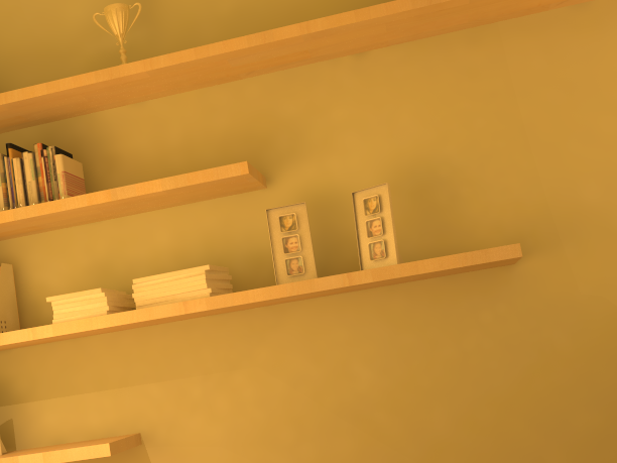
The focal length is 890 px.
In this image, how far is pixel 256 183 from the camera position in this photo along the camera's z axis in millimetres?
2964

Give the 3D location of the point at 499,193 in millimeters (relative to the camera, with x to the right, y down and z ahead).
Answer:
(618, -124, 2973)

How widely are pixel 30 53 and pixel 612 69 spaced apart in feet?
6.68

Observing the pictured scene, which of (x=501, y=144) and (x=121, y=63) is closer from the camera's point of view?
(x=501, y=144)

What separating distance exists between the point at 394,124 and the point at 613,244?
2.60 feet

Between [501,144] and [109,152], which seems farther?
[109,152]

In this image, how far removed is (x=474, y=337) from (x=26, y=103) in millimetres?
1680

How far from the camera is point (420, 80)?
3.05 meters

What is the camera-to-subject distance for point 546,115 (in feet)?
9.78

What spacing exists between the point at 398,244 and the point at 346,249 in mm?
174

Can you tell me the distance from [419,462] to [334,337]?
1.59 ft

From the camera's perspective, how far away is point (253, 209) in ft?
10.1

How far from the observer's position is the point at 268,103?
123 inches

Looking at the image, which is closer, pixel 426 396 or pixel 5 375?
pixel 426 396

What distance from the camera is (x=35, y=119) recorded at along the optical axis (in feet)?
10.4

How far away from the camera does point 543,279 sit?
292cm

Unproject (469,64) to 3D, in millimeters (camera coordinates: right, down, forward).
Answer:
(531, -556, 3033)

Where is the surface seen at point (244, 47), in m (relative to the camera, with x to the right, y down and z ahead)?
(-0.20, -0.58, 2.84)

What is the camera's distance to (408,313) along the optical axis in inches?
117

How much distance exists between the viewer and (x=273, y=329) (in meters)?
3.03

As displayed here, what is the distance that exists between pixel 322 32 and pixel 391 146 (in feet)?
1.52
